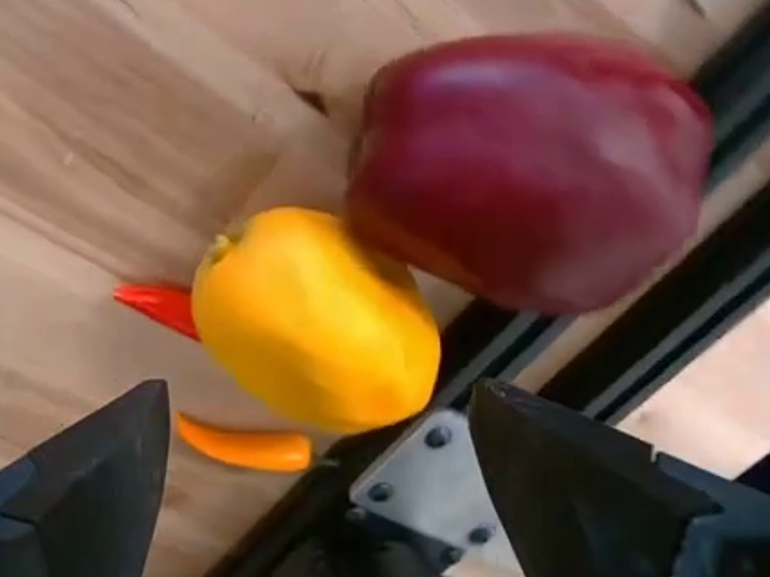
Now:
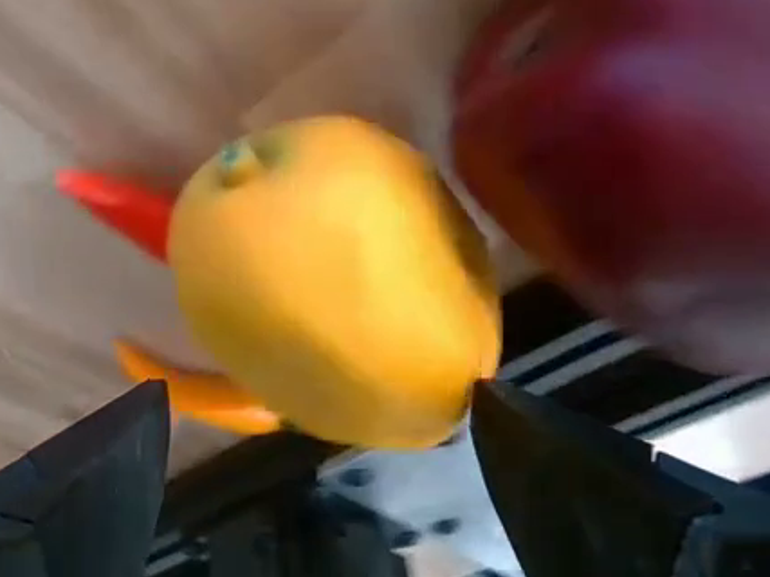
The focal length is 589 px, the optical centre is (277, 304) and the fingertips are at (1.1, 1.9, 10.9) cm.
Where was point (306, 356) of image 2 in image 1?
[294, 365]
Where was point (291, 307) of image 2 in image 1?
[268, 329]
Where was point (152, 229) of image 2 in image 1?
[182, 316]
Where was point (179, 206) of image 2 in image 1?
[193, 289]
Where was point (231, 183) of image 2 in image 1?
[217, 258]
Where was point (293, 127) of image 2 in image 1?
[249, 219]
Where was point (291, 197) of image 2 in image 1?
[252, 257]
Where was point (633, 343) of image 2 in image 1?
[569, 327]
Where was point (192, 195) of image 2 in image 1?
[201, 278]
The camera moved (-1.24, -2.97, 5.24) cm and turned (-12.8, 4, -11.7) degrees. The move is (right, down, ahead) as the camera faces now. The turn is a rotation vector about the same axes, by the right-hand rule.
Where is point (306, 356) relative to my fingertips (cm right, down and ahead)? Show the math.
Match in image 1: (294, 365)
Lens distortion: small
Without the rotation = (294, 365) rotated by (12.8, -4, 11.7) degrees = (254, 232)
Disparity in y = 232 - 356 = -124 px
Pixels from centre = 232 - 304 = -72 px
Depth = (focal length * move down - pixels from centre * move ahead) / disparity = (589 * (-2.97) - (-72) * 5.24) / (-124) = (-1749.33 - (-377.28)) / (-124) = -1372.05 / (-124) = 11.1 cm
Right of the camera = (x - centre x) * depth / focal length = (306 - 277) * 11.1 / 589 = 0.5 cm
Down from the camera = (y - centre y) * depth / focal length = (356 - 304) * 11.1 / 589 = 1.0 cm
Offset = (right, down, depth) - fingertips = (0.5, 1.0, 11.1) - (1.1, 1.9, 10.9) = (-0.6, -0.9, 0.2) cm
Between the fingers? yes
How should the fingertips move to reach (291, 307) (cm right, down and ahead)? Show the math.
Match in image 1: (268, 329)
Lens distortion: small
Without the rotation = (268, 329) rotated by (12.8, -4, 11.7) degrees = (235, 190)
Disparity in y = 190 - 307 = -117 px
Pixels from centre = 190 - 304 = -114 px
Depth = (focal length * move down - pixels from centre * move ahead) / disparity = (589 * (-2.97) - (-114) * 5.24) / (-117) = (-1749.33 - (-597.36)) / (-117) = -1151.97 / (-117) = 9.8 cm
Right of the camera = (x - centre x) * depth / focal length = (291 - 277) * 9.8 / 589 = 0.2 cm
Down from the camera = (y - centre y) * depth / focal length = (307 - 304) * 9.8 / 589 = 0.0 cm
Offset = (right, down, depth) - fingertips = (0.2, 0.0, 9.8) - (1.1, 1.9, 10.9) = (-0.9, -1.9, -1.1) cm
Between the fingers? no
